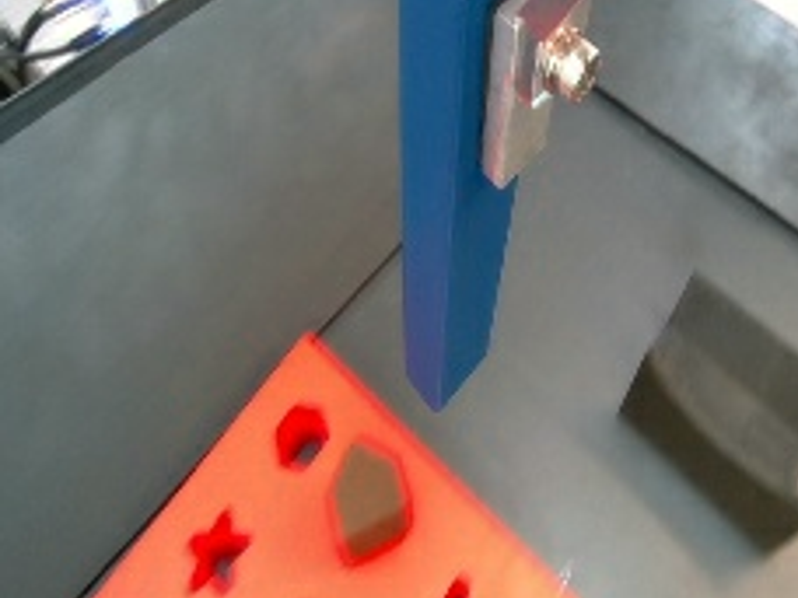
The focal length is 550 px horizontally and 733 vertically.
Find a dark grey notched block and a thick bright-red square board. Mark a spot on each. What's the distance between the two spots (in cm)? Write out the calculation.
Dark grey notched block: at (736, 407), depth ≈ 41.9 cm
Thick bright-red square board: at (288, 571), depth ≈ 32.7 cm
Gap in the image plane ≈ 32.4 cm
Depth gap = 41.9 - 32.7 = 9.2 cm
Distance = √(gap in the image plane² + depth gap²) = √(32.4² + 9.2²) = 33.7 cm
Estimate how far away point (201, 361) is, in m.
0.402
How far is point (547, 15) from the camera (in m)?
0.114
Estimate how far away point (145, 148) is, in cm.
38.0
